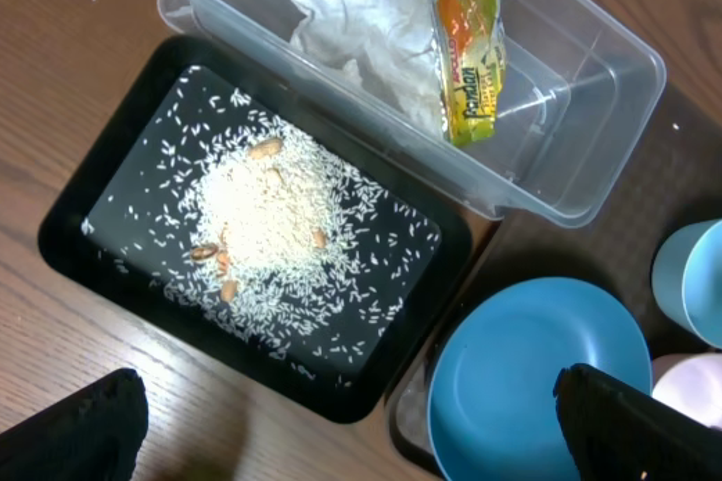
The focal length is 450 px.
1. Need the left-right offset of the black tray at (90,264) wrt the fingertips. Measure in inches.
7.7 left
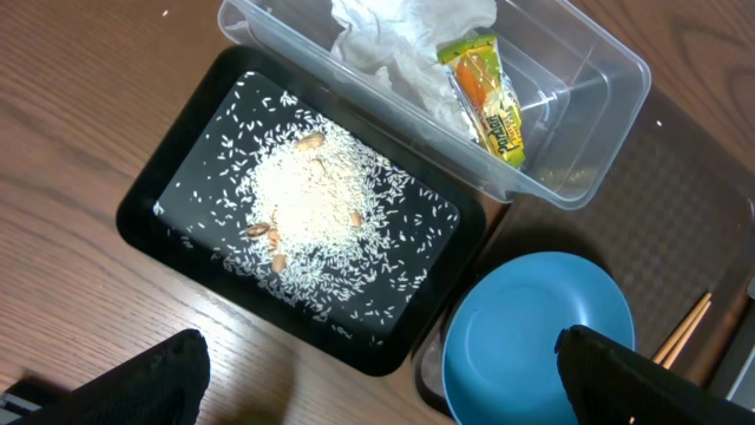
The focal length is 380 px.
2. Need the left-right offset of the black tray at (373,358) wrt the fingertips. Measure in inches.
0.3 left
